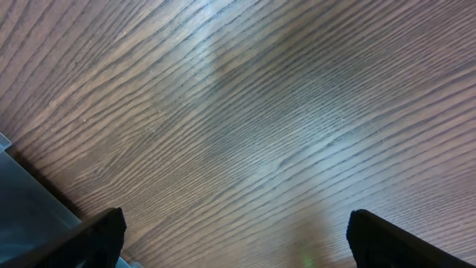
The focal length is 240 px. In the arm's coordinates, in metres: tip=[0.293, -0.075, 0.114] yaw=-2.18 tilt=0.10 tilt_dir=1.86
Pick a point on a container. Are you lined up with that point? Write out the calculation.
Container: pixel (26, 205)
Spot straight below the gripper: (246, 103)
Offset right in the picture ≈ -0.231 m
Offset up in the picture ≈ -0.116 m
Picture right, in the arm's axes = (cos(yaw), sin(yaw)) = (cos(-2.18), sin(-2.18)) = (-0.572, -0.820)
Picture up, in the arm's axes = (-sin(yaw), cos(yaw)) = (0.820, -0.572)
Move = offset right · picture right + offset up · picture up = -0.231 · (-0.572, -0.820) + (-0.116) · (0.820, -0.572) = (0.037, 0.256) m
Goal = tip + move = (0.293, -0.075) + (0.037, 0.256) = (0.330, 0.181) m
Distance to move = √(0.037² + 0.256²) = 0.259 m
Lined up (within 0.02 m)? 0.259 ≥ 0.02, so no
